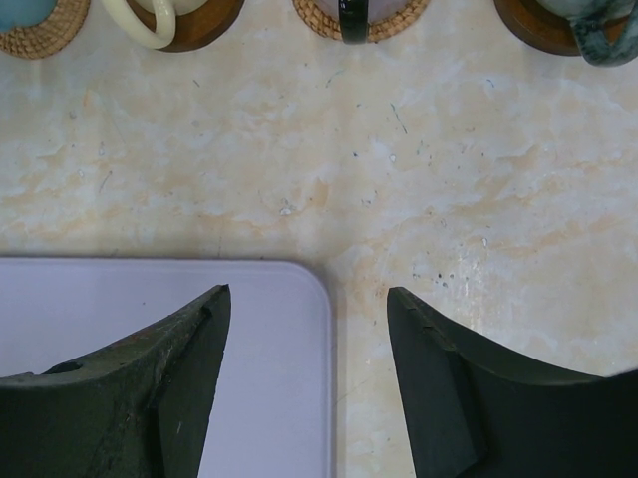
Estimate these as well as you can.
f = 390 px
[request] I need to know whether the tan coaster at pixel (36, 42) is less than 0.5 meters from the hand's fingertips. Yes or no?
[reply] Yes
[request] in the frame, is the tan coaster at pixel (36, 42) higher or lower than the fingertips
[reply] Higher
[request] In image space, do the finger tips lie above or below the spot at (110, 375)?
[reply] Above
